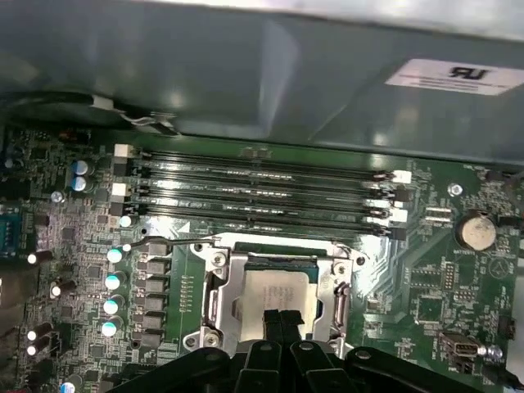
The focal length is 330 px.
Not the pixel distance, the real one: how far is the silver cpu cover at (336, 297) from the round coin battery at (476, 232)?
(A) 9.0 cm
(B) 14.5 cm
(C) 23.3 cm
(A) 9.0 cm
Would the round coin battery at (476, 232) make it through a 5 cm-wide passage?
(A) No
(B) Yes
(B) Yes
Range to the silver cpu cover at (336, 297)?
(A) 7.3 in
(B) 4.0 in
(A) 7.3 in
